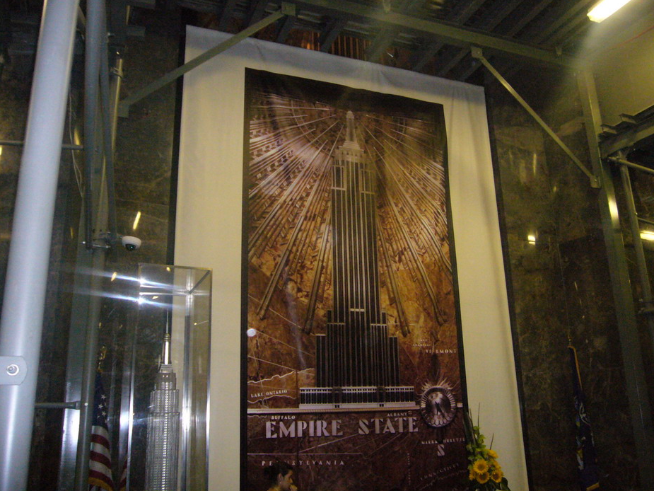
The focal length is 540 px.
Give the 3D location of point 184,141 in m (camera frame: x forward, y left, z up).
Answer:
(4.96, 1.31, 0.95)

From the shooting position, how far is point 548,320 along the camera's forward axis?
5925mm

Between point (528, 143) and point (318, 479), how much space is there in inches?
179

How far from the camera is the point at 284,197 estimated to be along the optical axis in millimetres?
5193

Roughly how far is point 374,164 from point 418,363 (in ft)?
6.87

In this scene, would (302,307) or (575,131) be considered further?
(575,131)

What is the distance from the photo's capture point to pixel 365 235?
541cm

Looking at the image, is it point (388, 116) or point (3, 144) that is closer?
point (3, 144)

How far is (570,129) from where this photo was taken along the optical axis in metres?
6.10

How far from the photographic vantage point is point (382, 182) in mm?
5635

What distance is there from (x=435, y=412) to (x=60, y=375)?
3284 mm

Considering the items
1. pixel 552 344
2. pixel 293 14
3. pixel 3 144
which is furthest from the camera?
pixel 552 344

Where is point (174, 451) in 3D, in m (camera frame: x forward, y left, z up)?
(3.07, 0.87, -1.18)

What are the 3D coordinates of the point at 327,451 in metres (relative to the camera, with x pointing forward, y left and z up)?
(4.68, -0.01, -1.80)

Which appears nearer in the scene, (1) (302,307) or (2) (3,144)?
(2) (3,144)

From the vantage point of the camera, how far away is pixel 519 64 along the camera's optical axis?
601 centimetres

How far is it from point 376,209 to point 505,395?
7.67ft

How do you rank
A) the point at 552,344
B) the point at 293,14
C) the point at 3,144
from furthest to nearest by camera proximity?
the point at 552,344 > the point at 293,14 > the point at 3,144

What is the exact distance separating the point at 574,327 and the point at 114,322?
4708 millimetres

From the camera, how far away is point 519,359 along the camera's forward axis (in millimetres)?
5675

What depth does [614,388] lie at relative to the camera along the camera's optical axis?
538 centimetres

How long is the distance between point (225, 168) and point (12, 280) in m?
3.98

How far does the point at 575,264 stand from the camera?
5.95 m
